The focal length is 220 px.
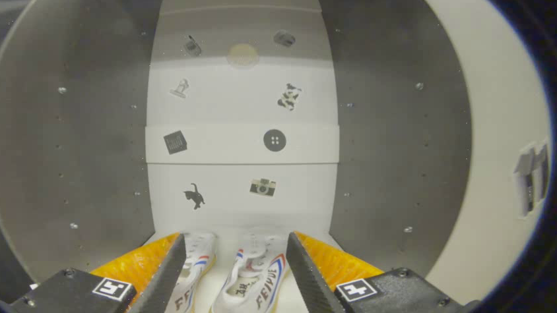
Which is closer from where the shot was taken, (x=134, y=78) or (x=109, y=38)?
(x=109, y=38)

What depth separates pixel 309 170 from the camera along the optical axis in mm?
375

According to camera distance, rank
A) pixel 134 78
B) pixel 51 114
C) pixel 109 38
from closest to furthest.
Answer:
pixel 51 114, pixel 109 38, pixel 134 78

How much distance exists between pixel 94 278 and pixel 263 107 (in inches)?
13.69

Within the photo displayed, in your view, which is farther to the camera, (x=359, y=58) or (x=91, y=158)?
(x=359, y=58)

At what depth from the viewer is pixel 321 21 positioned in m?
0.366

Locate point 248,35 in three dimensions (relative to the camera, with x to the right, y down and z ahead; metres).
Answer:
(-0.044, -0.262, 0.347)

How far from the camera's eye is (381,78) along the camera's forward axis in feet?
0.791

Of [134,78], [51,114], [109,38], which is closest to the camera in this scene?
[51,114]

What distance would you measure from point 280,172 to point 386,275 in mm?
293

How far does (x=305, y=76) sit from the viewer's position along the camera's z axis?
1.205 ft

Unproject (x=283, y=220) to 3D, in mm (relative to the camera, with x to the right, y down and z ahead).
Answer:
(12, 131, 375)

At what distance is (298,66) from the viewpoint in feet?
1.197

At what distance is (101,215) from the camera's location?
0.192 m

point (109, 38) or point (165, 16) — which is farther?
point (165, 16)

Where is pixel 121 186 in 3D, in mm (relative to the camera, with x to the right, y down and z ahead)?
(-219, 49, 244)

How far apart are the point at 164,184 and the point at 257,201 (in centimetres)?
16.7

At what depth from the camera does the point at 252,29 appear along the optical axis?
1.139 feet

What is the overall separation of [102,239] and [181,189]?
17.5cm

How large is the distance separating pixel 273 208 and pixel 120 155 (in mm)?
269

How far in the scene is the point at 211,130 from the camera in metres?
0.344

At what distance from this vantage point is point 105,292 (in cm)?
4.8

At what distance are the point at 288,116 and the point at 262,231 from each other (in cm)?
23.1
